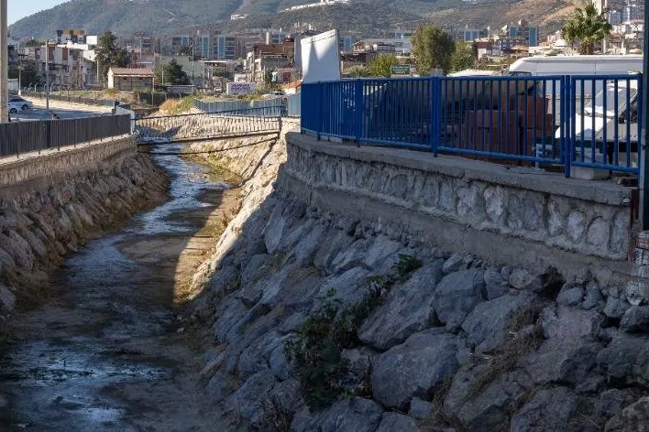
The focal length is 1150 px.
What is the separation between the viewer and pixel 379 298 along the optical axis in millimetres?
12916

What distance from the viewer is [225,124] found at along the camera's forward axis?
67.0m

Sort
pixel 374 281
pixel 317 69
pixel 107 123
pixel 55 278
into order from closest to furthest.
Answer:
pixel 374 281
pixel 55 278
pixel 317 69
pixel 107 123

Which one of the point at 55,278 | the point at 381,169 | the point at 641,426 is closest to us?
the point at 641,426

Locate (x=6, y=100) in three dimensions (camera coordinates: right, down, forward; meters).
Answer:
(-9.09, -3.32, 32.25)

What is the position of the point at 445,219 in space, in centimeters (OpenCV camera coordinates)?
(133, 3, 1316)

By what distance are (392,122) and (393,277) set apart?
410cm

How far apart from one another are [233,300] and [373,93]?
3.79 meters

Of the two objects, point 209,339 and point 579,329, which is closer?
point 579,329

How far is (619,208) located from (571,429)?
2.13 m

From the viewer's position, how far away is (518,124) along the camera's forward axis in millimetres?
12777

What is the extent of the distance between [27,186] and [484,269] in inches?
751

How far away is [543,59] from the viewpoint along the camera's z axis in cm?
2409

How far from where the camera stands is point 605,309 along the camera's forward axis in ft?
31.9

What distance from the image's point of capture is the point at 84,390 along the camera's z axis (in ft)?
46.5

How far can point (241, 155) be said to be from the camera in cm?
5660

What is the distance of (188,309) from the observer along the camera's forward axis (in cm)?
1950

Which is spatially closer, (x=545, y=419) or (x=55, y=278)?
(x=545, y=419)

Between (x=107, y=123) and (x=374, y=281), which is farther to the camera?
(x=107, y=123)

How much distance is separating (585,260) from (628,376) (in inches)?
62.3

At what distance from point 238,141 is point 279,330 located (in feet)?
157

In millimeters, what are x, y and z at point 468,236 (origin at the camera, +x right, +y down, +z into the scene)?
(1500, 213, 12429)

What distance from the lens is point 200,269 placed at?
75.4ft
